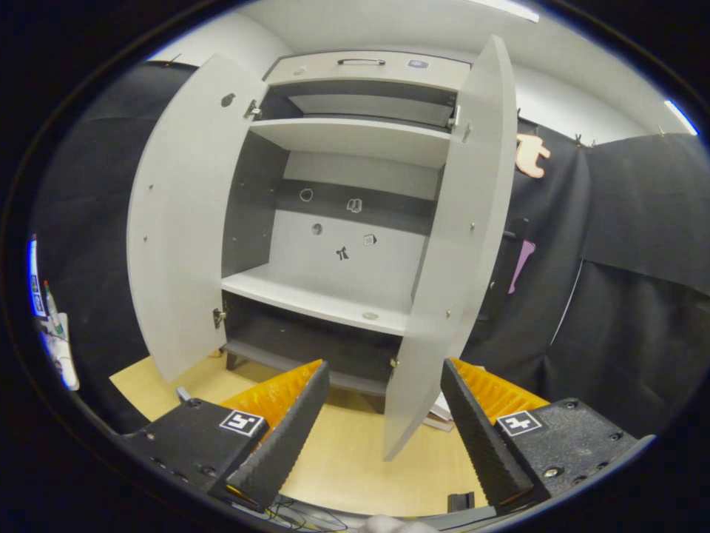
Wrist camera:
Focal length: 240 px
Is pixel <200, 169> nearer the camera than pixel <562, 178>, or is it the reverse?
pixel <200, 169>
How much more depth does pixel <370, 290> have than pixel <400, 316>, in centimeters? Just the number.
19.1
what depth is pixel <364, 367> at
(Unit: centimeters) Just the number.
64.9
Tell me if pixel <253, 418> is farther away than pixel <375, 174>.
no
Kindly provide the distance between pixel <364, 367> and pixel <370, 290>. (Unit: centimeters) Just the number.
27.8
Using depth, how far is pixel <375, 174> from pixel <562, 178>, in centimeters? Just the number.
90.2
